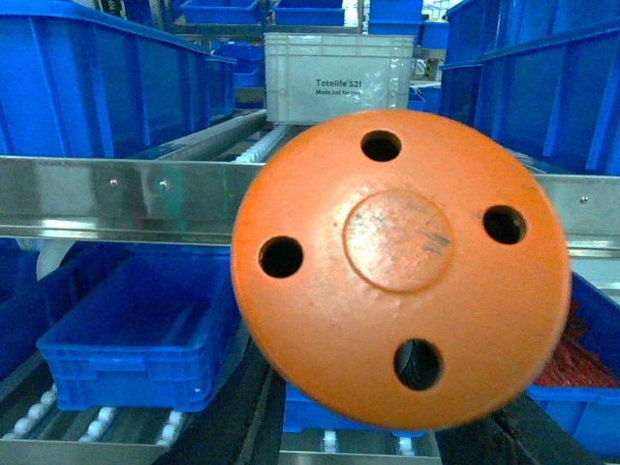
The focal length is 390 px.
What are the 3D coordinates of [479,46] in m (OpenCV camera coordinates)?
(0.381, -0.459, 0.912)

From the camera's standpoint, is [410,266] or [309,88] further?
[309,88]

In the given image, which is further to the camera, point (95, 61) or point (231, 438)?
point (95, 61)

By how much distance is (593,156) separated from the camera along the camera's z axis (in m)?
0.448

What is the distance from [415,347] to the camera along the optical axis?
0.075 metres

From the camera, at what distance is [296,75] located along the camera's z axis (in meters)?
0.992

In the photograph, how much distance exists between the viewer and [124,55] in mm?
478

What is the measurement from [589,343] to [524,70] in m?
0.737

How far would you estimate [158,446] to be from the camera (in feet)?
2.295

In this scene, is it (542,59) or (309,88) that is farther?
(309,88)

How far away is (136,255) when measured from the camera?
1.093 metres

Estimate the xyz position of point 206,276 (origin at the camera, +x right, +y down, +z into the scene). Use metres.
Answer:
(-0.319, 0.102, 1.127)

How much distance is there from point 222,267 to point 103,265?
0.433 meters

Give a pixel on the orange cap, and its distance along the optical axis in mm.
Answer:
(402, 266), 73 mm

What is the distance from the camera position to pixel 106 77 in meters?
0.441

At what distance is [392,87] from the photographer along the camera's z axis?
99.7cm

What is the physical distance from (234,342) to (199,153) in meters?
0.558

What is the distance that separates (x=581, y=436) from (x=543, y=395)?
0.485 feet
